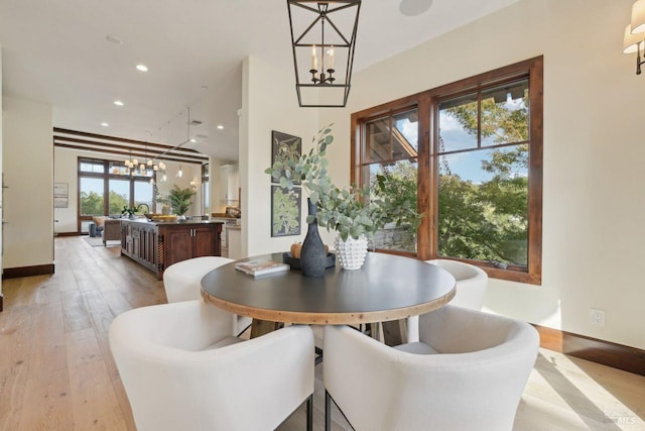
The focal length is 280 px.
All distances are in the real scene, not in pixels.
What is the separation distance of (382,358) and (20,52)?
4.94 metres

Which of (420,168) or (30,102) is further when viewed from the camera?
(30,102)

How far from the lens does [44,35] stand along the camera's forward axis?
9.54ft

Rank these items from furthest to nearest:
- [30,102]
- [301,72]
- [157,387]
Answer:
[30,102], [301,72], [157,387]

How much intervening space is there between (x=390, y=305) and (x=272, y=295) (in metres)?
0.46

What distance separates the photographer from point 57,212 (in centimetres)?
1053

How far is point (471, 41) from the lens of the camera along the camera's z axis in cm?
271

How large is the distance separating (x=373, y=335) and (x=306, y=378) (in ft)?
1.75

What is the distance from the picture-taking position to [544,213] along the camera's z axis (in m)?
2.29

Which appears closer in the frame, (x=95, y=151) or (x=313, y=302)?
(x=313, y=302)

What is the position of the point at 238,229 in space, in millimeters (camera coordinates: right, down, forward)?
(-1373, 230, 4574)

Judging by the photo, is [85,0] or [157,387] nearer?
[157,387]

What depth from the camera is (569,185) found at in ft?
7.14

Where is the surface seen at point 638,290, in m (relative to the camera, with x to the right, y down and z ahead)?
(2.16, 0.51, 1.92)

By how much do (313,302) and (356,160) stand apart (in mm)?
2931

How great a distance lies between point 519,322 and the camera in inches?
38.2

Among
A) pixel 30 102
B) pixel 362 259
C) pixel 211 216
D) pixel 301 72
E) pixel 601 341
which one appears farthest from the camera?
pixel 211 216

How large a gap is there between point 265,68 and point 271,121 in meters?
0.64

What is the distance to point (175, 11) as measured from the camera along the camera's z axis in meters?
2.54

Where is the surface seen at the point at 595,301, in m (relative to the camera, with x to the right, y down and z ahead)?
(2.02, 0.63, 2.08)

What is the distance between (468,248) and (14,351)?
13.1 feet

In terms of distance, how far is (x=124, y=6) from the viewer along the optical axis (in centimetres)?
248

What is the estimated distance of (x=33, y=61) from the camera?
340 cm
